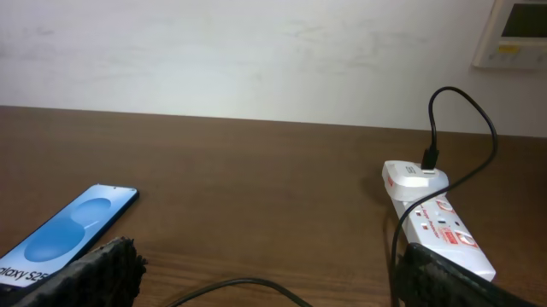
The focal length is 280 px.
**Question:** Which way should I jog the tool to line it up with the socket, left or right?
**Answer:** Looks like right.

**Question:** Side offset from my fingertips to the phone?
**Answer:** Maybe 22.9 cm to the left.

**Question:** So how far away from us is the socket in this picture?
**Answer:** The camera is 31.0 cm from the socket.

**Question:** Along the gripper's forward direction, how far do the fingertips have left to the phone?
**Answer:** Looks like 17.2 cm.

